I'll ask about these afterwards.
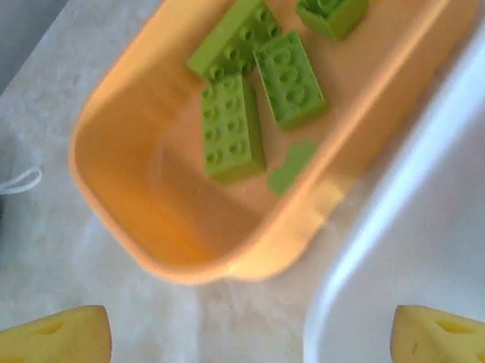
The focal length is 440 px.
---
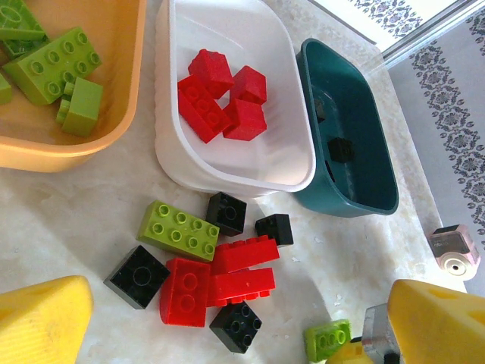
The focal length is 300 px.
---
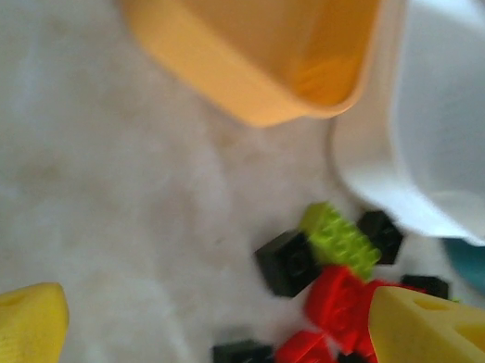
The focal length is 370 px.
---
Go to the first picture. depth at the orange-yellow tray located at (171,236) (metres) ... 0.250
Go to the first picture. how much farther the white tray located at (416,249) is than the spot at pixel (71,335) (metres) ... 0.118
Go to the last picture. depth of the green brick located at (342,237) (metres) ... 0.266
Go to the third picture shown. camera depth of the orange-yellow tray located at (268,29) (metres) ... 0.283
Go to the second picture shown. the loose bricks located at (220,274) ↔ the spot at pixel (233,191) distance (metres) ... 0.074
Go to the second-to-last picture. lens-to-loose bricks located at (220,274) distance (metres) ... 0.245
